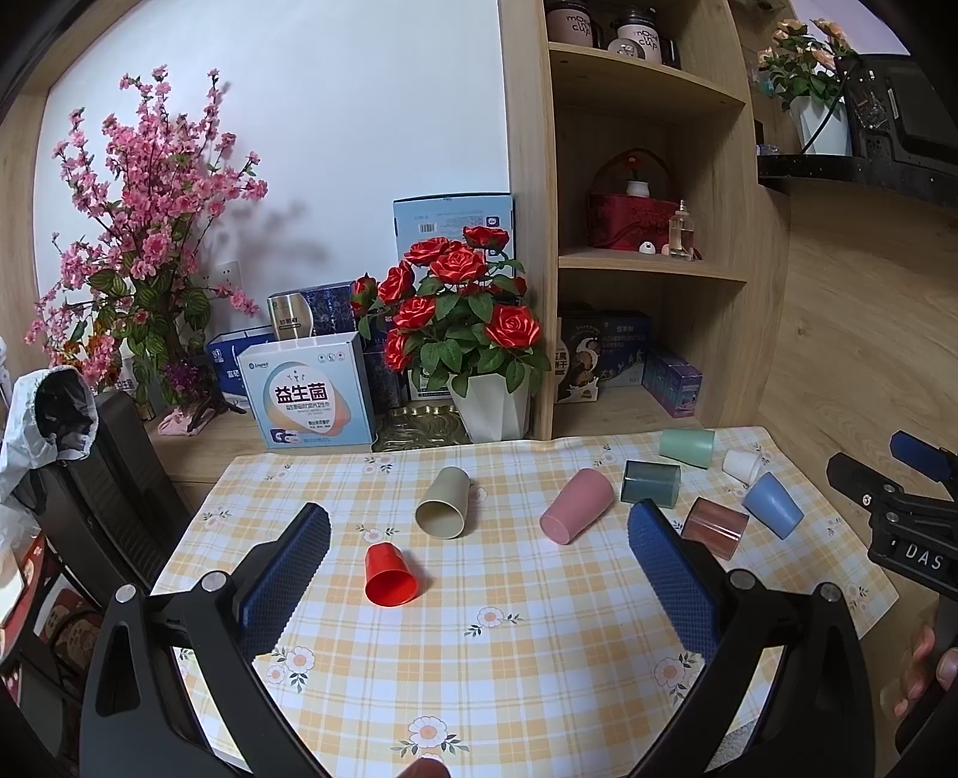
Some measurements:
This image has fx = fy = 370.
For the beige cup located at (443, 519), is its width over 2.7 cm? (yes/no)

yes

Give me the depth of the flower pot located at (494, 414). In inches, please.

27 in

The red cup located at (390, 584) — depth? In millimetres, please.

428 mm

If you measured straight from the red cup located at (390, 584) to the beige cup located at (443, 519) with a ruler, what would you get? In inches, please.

5 in

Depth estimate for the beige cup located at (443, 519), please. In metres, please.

0.53 m

